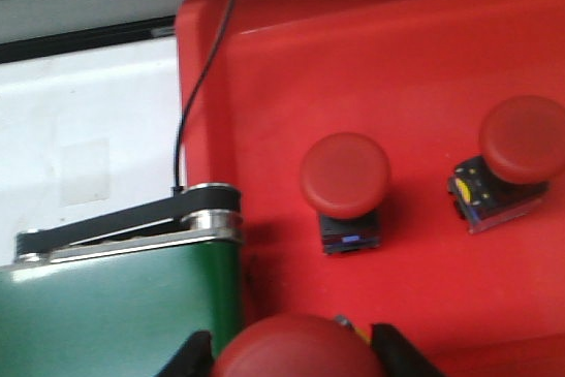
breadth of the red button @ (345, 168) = 3.6cm.
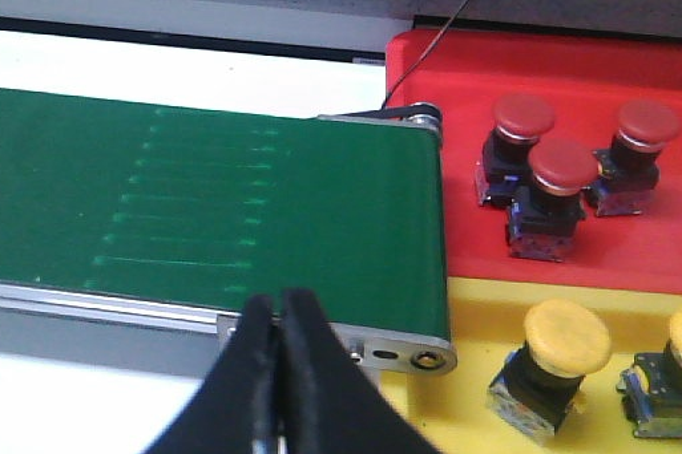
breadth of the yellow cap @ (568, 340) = 3.6cm.
